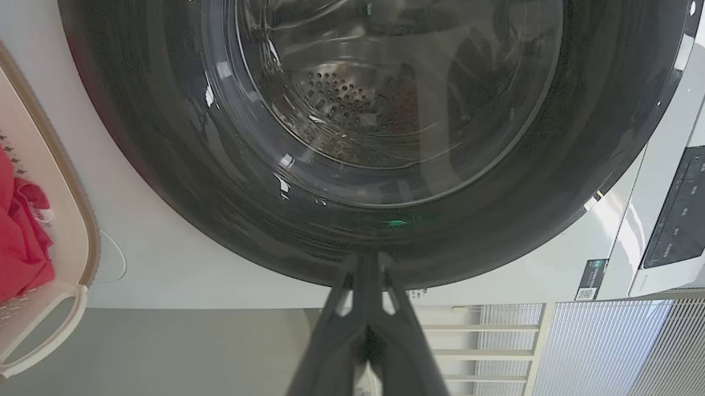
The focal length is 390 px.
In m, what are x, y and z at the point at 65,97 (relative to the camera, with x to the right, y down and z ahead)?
(-0.284, -0.100, 0.391)

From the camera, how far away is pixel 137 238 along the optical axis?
1.498ft

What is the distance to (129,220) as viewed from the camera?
1.465ft

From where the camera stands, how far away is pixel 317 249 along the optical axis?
16.48 inches

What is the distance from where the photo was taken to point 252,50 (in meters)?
0.367

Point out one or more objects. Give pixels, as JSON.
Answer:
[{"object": "cream basket", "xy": [58, 184]}]

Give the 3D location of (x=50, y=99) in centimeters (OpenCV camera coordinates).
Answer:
(-29.9, -9.8, 39.1)

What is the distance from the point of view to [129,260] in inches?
18.53

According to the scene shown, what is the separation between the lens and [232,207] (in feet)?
1.297

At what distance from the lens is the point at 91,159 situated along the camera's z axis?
1.371ft

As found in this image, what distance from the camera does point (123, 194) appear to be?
0.435m
